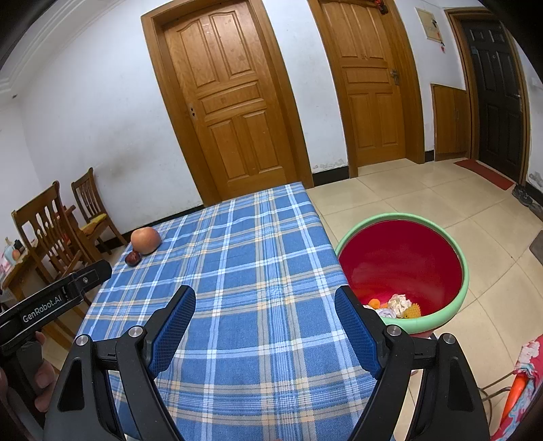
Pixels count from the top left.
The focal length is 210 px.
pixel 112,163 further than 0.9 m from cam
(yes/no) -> yes
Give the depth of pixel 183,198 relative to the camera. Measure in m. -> Roughly 1.76 m.
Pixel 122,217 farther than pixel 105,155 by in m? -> 0.37 m, approximately.
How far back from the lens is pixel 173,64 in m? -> 1.26 m, roughly.
